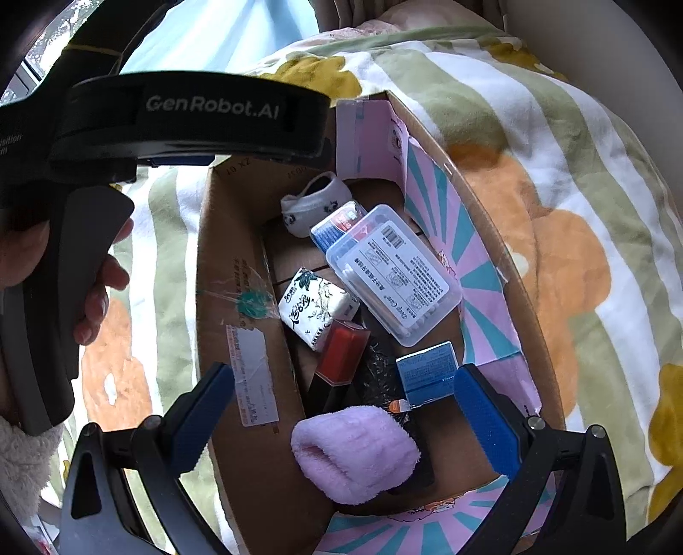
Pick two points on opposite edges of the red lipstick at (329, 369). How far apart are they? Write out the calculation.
Actual span ~ 2.7 cm
Opposite edges: (317, 365), (353, 378)
Apparent span = sqrt((353 - 317)**2 + (378 - 365)**2) = 38 px
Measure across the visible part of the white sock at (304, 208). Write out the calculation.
Actual span ~ 6.6 cm
Opposite edges: (285, 225), (340, 178)
Apparent span = sqrt((340 - 285)**2 + (225 - 178)**2) = 72 px
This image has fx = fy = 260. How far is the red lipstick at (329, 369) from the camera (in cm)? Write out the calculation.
Distance from the camera = focal length * actual span / apparent span = 260 * 2.7 / 38 = 18.5 cm
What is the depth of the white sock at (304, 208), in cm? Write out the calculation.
Distance from the camera = focal length * actual span / apparent span = 260 * 6.6 / 72 = 23.8 cm
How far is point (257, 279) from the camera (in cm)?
21.0
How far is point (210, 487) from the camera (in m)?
0.189
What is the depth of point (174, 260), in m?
0.295
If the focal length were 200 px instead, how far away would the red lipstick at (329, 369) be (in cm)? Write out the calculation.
Distance from the camera = focal length * actual span / apparent span = 200 * 2.7 / 38 = 14.2 cm
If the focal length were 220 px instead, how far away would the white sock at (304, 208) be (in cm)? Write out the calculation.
Distance from the camera = focal length * actual span / apparent span = 220 * 6.6 / 72 = 20.2 cm
